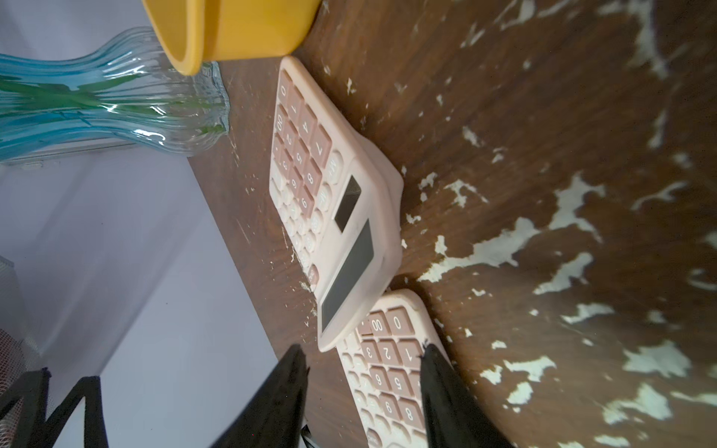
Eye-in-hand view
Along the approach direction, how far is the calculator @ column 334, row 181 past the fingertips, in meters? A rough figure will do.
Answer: 0.06 m from the fingertips.
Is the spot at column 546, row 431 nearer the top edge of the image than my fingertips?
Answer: No.
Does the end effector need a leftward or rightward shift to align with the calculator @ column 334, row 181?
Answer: Looks like left.
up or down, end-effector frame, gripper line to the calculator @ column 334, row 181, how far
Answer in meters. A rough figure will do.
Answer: Estimate: 0.05 m up.
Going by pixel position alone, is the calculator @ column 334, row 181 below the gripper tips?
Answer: No.
